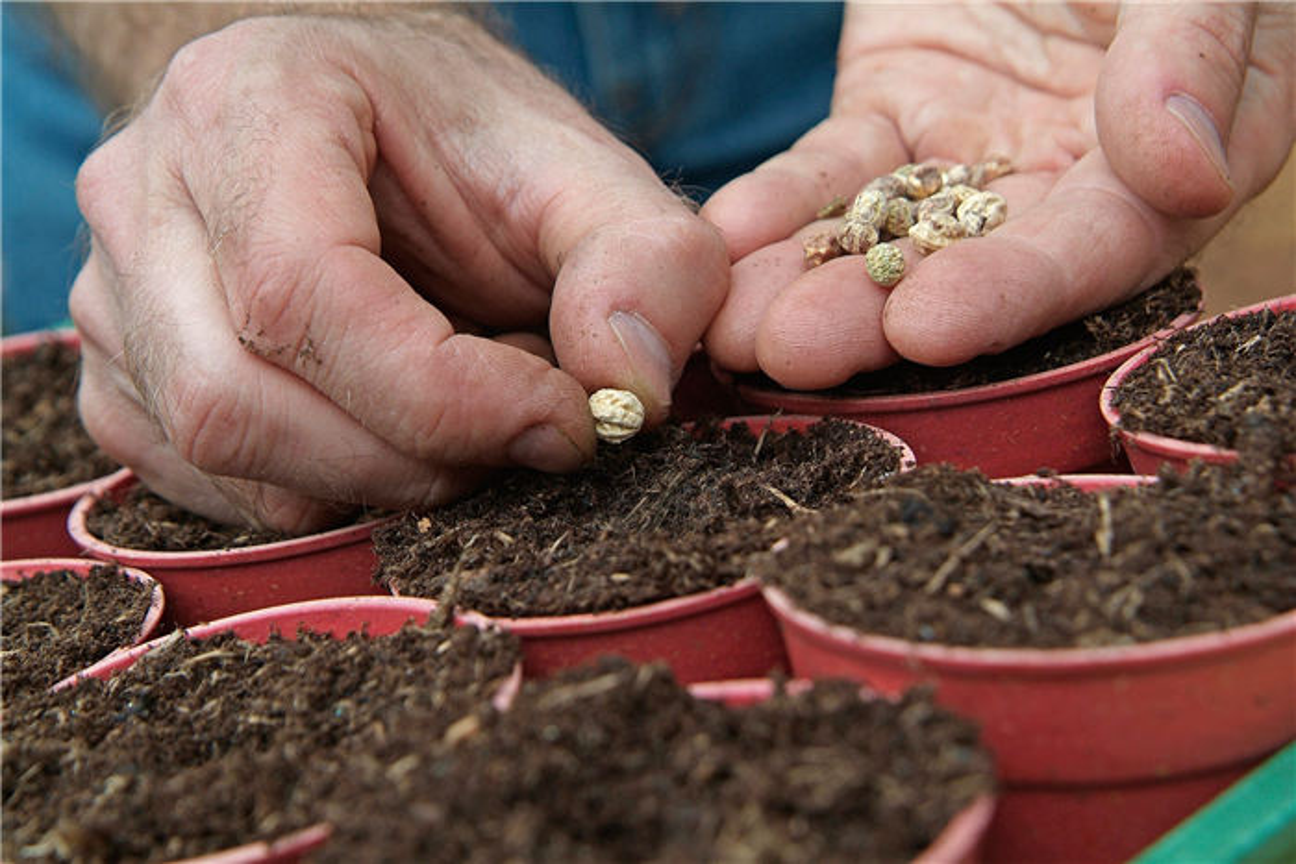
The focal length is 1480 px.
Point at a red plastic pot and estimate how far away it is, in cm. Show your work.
Location: (987, 417)
Edges: (747, 402), (1195, 317)
Size in pixels = sqrt((1195 - 747)^2 + (402 - 317)^2) = 456 px
Actual size ≈ 7.2 cm
Distance from the camera = focal length * actual size / size in pixels = 1480 * 7.2 / 456 = 23.4 cm
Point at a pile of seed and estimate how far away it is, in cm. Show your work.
Location: (911, 215)
Edges: (806, 252), (1011, 171)
Size in pixels = sqrt((1011 - 806)^2 + (252 - 171)^2) = 220 px
Actual size ≈ 3.9 cm
Distance from the camera = focal length * actual size / size in pixels = 1480 * 3.9 / 220 = 26.2 cm
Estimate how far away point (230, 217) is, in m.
0.218
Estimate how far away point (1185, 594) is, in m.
0.164
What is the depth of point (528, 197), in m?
0.254
